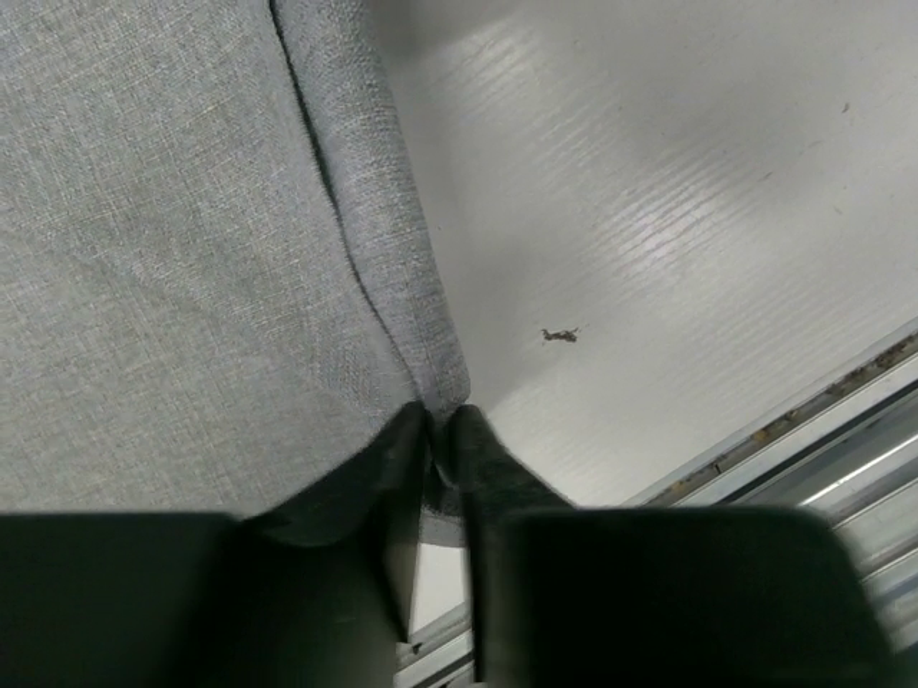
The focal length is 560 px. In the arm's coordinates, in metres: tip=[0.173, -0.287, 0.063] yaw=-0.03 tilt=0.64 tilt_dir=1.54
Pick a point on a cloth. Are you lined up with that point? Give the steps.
Cloth: at (224, 307)
Going straight down, the gripper lands at: (441, 412)
Error right in the image ≈ -0.068 m
Error up in the image ≈ 0.025 m
Image right, in the arm's axes = (cos(yaw), sin(yaw)) = (cos(-0.03), sin(-0.03)) = (1.000, -0.030)
Image up, in the arm's axes = (-sin(yaw), cos(yaw)) = (0.030, 1.000)
Move = error right * image right + error up * image up = -0.068 * (1.000, -0.030) + 0.025 * (0.030, 1.000) = (-0.067, 0.027) m
New position = tip + move = (0.173, -0.287) + (-0.067, 0.027) = (0.106, -0.260) m
Distance to move = sqrt((-0.067)^2 + 0.027^2) = 0.072 m
Lined up (within 0.02 m)? 0.072 >= 0.02, so no
